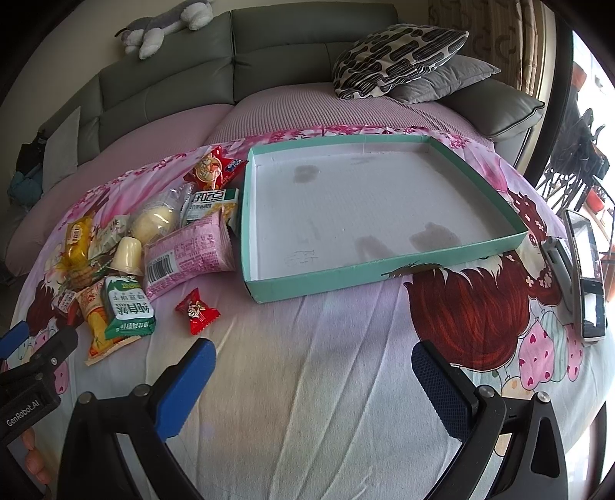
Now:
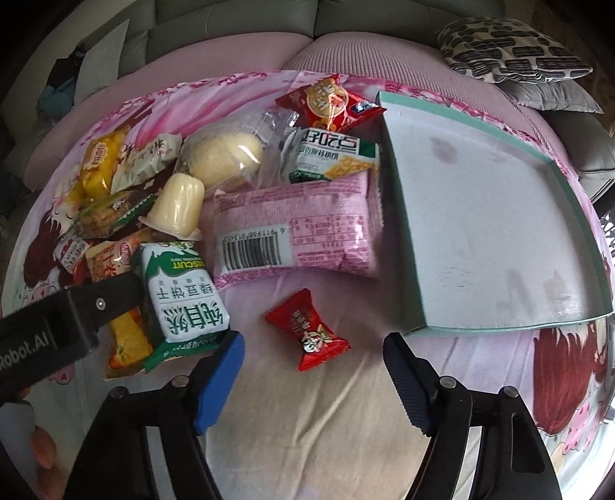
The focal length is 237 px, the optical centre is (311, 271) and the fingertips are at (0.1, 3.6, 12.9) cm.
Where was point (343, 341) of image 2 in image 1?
[214, 310]
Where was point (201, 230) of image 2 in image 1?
[141, 269]
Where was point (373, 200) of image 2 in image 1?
[223, 225]
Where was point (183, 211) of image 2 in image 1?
[128, 258]
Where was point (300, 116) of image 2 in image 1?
[195, 185]
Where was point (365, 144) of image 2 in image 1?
[229, 192]
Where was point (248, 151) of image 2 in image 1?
[160, 216]
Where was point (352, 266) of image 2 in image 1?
[209, 264]
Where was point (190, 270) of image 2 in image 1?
[132, 289]
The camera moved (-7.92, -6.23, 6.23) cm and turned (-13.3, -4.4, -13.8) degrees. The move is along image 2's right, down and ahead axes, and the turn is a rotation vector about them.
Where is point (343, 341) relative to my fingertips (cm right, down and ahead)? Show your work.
Match in image 1: (214, 310)
Lens distortion: too large to triangulate
Depth by eye ≈ 11.3 cm
Right of the camera ≈ 1.6 cm
Down from the camera ≈ 3.5 cm
From the fingertips = (right, down, depth) − fingertips = (1.6, 3.5, 11.3) − (0.1, 3.6, 12.9) = (1.5, -0.1, -1.6) cm
Would closing now pinch that exact spot? yes
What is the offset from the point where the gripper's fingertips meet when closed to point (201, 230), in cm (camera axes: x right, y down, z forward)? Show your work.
Match in image 1: (141, 269)
Lens distortion: too large to triangulate
Depth by eye ≈ 13.2 cm
Right of the camera ≈ -6.7 cm
Down from the camera ≈ -2.5 cm
From the fingertips = (right, down, depth) − fingertips = (-6.7, -2.5, 13.2) − (0.1, 3.6, 12.9) = (-6.8, -6.1, 0.3) cm
Would closing now pinch that exact spot? no
